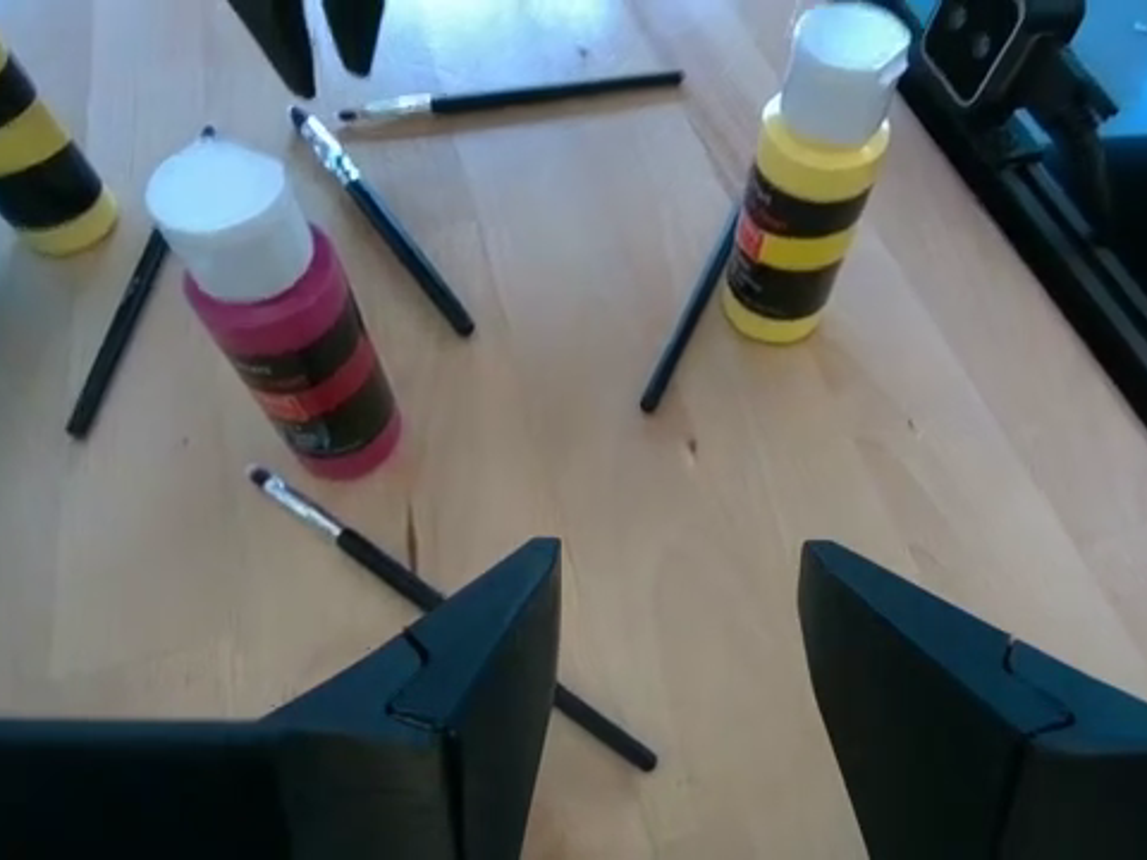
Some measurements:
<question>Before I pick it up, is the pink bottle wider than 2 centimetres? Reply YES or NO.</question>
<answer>YES</answer>
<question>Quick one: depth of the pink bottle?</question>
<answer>16.3 centimetres</answer>
